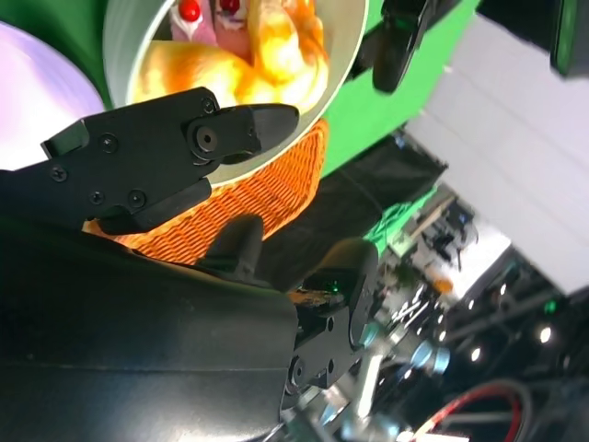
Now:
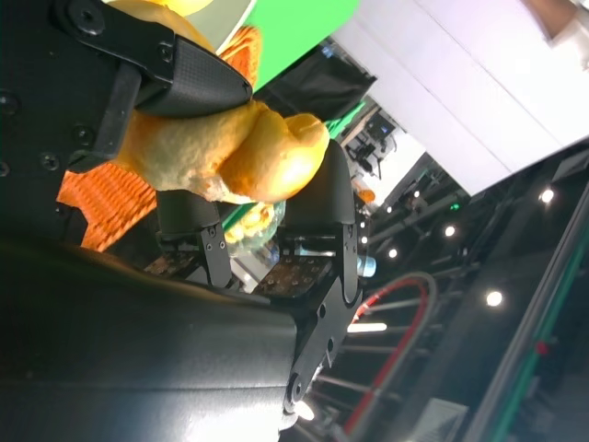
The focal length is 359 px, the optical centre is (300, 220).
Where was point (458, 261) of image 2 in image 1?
[558, 372]
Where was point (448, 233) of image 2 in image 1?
[544, 337]
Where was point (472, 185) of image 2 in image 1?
[568, 281]
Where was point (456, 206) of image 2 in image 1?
[552, 306]
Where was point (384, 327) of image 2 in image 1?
[466, 440]
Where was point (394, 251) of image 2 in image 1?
[477, 353]
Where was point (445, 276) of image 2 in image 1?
[543, 389]
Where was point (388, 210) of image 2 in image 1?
[470, 305]
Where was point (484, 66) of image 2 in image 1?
[570, 156]
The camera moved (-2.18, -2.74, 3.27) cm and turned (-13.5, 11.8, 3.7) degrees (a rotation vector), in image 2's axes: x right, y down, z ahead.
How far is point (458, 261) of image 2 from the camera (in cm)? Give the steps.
In image 1: (558, 372)
Lens distortion: small
Without the rotation = (558, 372) rotated by (13.5, -11.8, -3.7) degrees = (453, 257)
Parallax in x = 453 - 458 = -5 px, too small to triangulate
Depth by eye ≈ 453.5 cm
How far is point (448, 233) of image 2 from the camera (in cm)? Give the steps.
In image 1: (544, 337)
Lens distortion: small
Without the rotation = (544, 337) rotated by (13.5, -11.8, -3.7) degrees = (444, 230)
Parallax in x = 444 - 448 = -4 px, too small to triangulate
Depth by eye ≈ 519.9 cm
